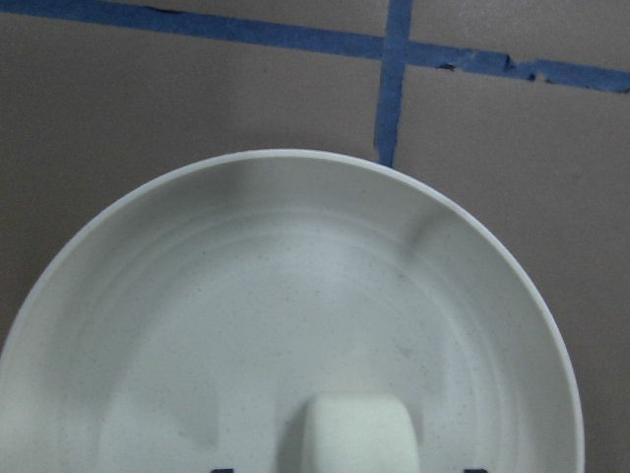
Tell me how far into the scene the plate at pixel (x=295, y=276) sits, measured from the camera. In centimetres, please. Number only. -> 19
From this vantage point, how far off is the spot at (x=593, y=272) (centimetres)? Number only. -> 20
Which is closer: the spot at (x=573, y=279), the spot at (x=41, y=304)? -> spot at (x=41, y=304)
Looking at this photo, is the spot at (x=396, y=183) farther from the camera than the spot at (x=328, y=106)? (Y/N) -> N
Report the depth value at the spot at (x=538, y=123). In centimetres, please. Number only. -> 20
